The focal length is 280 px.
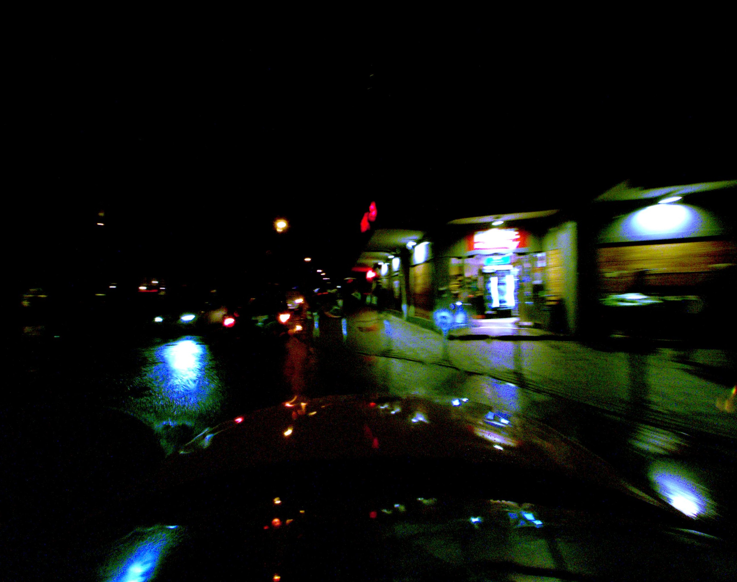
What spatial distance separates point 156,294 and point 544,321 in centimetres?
2590

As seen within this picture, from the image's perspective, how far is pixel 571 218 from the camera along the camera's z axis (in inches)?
282

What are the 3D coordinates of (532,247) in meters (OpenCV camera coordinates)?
(4.82, -1.26, 8.34)

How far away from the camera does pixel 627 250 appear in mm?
6826

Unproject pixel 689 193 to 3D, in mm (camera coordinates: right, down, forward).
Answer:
(7316, -2200, 6392)

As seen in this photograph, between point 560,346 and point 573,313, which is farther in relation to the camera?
point 573,313

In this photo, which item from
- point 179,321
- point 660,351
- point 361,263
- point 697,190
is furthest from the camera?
point 361,263

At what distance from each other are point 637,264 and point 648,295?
2.47 ft

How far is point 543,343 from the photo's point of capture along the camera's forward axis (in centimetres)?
690

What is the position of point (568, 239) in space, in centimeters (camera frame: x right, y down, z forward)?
(514, -131, 726)

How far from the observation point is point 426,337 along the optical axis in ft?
27.5

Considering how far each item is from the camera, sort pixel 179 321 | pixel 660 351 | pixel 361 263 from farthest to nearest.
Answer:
pixel 361 263, pixel 179 321, pixel 660 351

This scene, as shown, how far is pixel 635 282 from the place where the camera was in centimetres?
671

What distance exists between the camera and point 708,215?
6387 millimetres

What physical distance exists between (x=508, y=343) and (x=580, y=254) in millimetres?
2909

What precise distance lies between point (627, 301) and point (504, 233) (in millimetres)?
3512

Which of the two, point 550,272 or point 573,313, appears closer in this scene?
point 573,313

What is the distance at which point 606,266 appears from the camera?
6.95 meters

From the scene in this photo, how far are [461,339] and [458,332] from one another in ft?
2.84

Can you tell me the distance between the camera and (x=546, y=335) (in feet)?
23.9

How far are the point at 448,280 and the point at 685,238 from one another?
5599 millimetres

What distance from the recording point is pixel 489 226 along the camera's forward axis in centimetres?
872

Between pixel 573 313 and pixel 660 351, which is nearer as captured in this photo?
pixel 660 351
